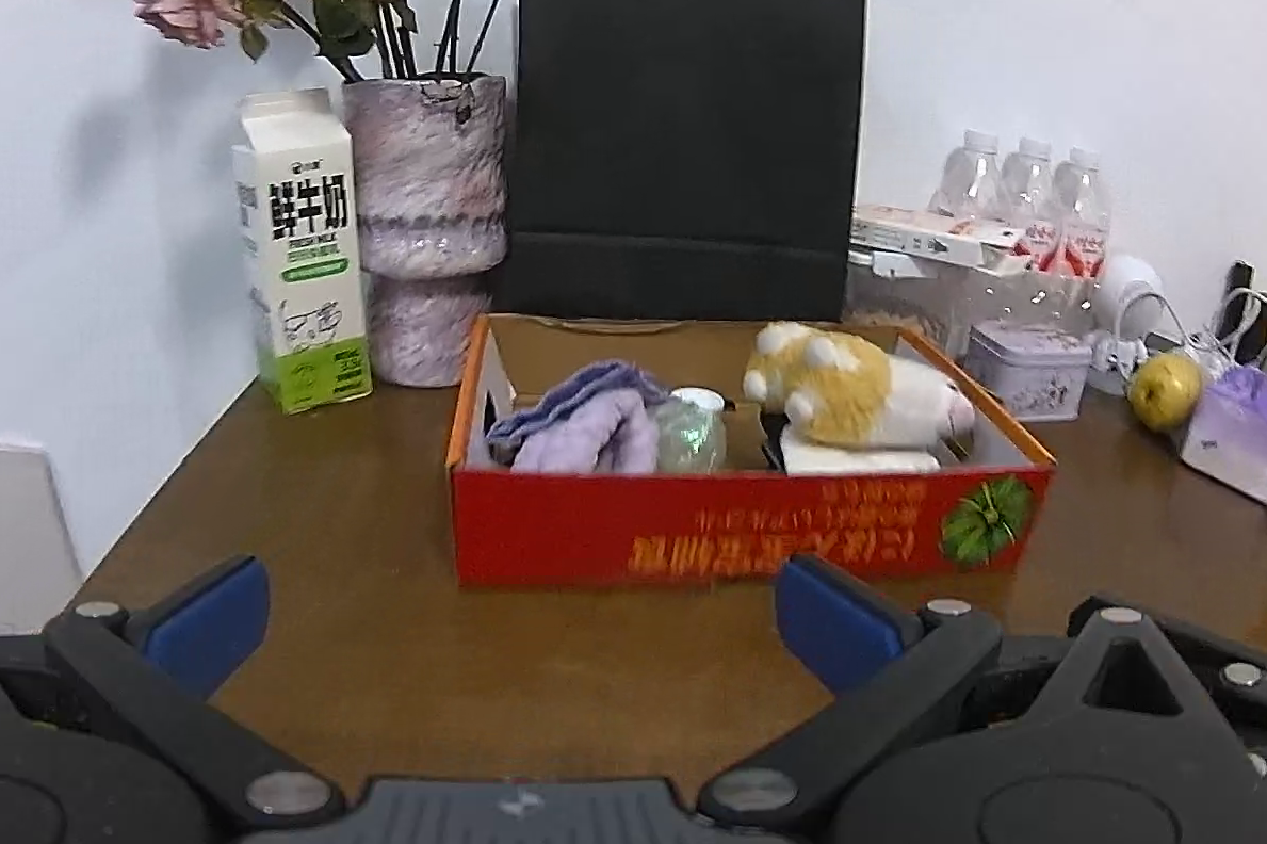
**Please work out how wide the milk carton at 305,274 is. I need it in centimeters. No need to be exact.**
Around 8 centimeters, I'd say.

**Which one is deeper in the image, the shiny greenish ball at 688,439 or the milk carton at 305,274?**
The milk carton is further.

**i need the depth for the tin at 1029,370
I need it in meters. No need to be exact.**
I'd say 0.56 meters.

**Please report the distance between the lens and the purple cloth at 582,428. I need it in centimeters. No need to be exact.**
Estimated at 41 centimeters.

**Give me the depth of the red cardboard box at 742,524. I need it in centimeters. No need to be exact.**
Around 38 centimeters.

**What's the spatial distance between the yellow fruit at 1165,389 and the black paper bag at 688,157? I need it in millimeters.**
The distance is about 463 millimeters.

